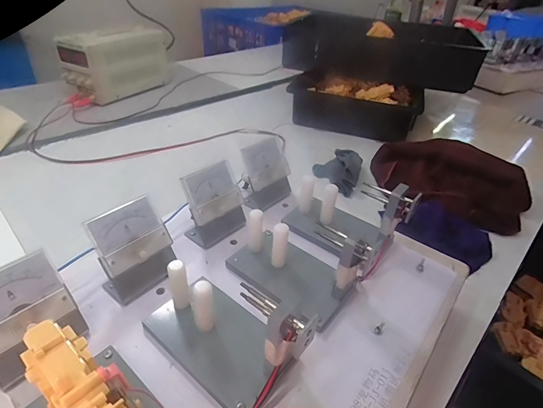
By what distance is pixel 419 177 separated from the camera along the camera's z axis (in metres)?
0.659

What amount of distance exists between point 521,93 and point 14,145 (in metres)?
1.679

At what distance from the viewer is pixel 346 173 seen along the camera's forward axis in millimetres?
596

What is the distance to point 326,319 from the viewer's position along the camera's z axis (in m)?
0.303

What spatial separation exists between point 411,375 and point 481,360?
252 millimetres

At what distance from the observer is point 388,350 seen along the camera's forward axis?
29.1 cm

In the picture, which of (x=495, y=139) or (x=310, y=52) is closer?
(x=310, y=52)

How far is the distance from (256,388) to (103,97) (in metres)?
0.858

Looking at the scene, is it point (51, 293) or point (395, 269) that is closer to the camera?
point (51, 293)

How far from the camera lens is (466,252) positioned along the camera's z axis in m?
0.481

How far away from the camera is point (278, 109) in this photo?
1.013 metres

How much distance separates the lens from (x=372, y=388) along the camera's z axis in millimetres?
264

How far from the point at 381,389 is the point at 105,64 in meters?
0.936

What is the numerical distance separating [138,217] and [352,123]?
0.645 meters

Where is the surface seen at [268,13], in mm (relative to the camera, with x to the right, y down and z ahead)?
(-19, -1231, 2177)

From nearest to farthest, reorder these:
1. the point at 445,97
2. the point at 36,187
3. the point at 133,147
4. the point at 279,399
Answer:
the point at 279,399
the point at 36,187
the point at 133,147
the point at 445,97

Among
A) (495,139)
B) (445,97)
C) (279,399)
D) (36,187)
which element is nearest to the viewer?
(279,399)

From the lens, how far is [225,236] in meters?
0.391

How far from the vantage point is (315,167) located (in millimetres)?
666

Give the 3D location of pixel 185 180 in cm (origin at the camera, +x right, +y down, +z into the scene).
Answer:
(-9.0, -2.4, 35.3)

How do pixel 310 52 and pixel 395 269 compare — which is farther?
pixel 310 52

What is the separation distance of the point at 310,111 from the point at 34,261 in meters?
0.719

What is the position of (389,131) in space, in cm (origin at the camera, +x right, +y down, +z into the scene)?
(29.0, -17.7, 82.2)
